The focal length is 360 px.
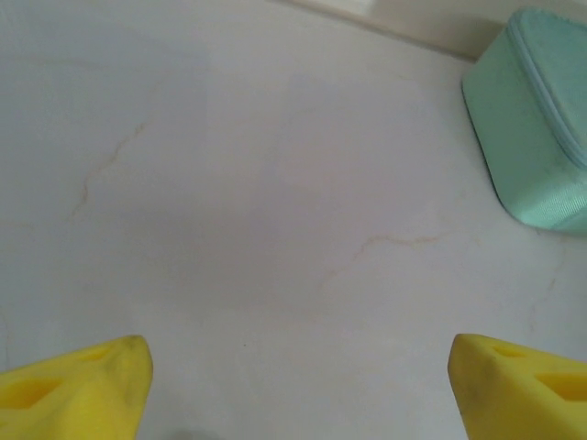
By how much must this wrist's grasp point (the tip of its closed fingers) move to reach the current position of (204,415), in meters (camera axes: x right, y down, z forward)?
(-0.054, 0.081, 0.117)

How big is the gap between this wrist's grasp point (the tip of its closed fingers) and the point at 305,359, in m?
0.160

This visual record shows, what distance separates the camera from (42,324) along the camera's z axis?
0.688 feet

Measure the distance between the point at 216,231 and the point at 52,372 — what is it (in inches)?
7.74

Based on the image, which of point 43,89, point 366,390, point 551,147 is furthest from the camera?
point 551,147

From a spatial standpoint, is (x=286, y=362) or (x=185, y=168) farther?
(x=185, y=168)

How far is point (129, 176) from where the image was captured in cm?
26.9

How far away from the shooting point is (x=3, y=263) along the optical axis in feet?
0.718

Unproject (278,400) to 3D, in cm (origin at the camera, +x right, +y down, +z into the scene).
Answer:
(-1.0, 11.4, 22.6)

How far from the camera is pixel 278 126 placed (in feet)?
1.090

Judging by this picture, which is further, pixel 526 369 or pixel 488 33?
pixel 488 33

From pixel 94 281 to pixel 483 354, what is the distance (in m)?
0.226

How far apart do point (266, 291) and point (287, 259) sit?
0.030m

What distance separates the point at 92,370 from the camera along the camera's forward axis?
2.82 inches

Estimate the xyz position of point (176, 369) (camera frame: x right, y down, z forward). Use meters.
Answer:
(-0.071, 0.091, 0.218)

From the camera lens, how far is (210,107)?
320 mm

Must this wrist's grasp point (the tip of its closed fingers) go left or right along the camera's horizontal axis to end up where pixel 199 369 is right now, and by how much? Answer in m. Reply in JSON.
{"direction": "left", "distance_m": 0.060}

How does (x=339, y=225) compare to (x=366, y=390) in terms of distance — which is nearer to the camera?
(x=366, y=390)

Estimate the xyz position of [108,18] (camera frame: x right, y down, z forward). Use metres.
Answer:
(-0.175, -0.190, 0.338)

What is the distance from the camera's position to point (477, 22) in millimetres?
474

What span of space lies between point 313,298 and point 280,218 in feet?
0.222

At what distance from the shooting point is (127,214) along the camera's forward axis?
254 mm

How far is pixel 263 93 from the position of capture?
347 millimetres

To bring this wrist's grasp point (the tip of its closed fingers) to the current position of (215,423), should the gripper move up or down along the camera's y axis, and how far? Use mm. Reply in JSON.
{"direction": "down", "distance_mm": 85}

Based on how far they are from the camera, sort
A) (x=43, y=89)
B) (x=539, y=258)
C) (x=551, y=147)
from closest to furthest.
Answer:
(x=43, y=89) → (x=551, y=147) → (x=539, y=258)

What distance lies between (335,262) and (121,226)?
15.8 cm

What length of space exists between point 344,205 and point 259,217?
7.7 cm
